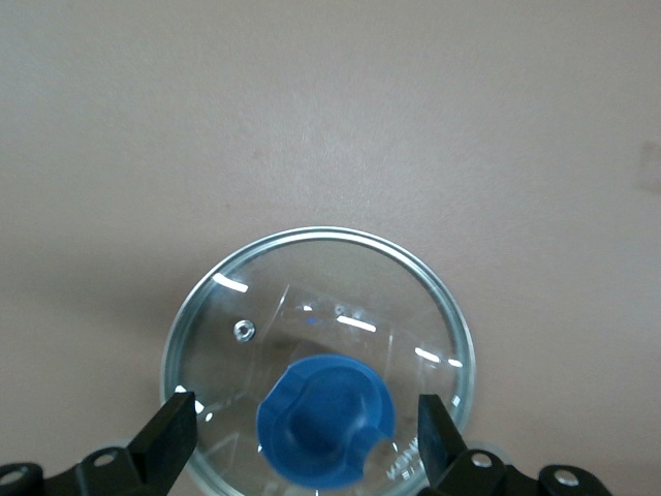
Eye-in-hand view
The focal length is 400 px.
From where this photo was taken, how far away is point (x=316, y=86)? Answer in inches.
It's roughly 8.6 inches from the lens.
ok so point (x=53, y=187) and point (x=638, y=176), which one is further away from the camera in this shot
Point (x=638, y=176) is further.
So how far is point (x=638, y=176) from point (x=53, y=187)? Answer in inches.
Straight line: 13.0 inches.
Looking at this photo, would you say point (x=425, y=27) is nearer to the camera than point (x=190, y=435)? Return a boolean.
False
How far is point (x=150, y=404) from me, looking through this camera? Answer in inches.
It's about 8.5 inches away.
